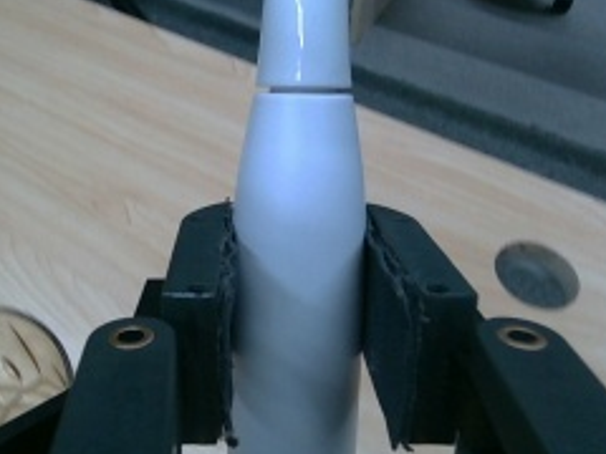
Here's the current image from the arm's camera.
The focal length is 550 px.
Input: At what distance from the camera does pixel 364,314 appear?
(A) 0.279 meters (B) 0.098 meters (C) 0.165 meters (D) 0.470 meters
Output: (B) 0.098 meters
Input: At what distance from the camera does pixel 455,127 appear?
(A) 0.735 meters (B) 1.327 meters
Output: (B) 1.327 meters
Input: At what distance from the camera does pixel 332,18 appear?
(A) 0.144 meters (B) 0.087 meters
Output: (B) 0.087 meters
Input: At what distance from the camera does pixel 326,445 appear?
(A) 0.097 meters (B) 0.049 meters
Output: (A) 0.097 meters
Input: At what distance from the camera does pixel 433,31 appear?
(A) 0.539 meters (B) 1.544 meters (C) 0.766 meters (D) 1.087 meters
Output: (B) 1.544 meters
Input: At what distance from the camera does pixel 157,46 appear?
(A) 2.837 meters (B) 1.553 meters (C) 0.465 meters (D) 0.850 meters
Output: (C) 0.465 meters
